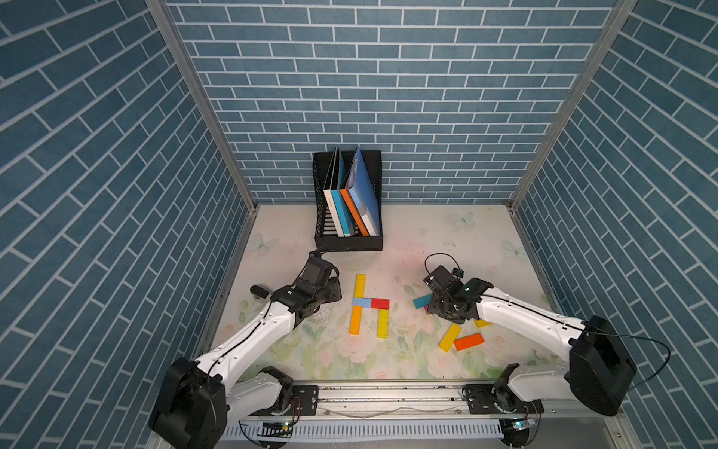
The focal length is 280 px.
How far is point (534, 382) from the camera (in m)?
0.572
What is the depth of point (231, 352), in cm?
45.6
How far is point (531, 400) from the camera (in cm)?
61.8
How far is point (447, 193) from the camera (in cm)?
123.4
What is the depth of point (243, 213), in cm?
121.9
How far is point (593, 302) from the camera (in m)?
0.833
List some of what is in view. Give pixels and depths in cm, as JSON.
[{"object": "red small block", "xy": [377, 303], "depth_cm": 93.7}, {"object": "amber orange long block", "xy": [356, 321], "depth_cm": 89.7}, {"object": "yellow slanted block", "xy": [446, 344], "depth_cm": 85.2}, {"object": "yellow long block", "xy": [359, 292], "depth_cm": 95.9}, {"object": "orange red block", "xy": [461, 343], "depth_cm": 86.0}, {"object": "lime yellow block", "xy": [384, 314], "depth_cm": 90.7}]
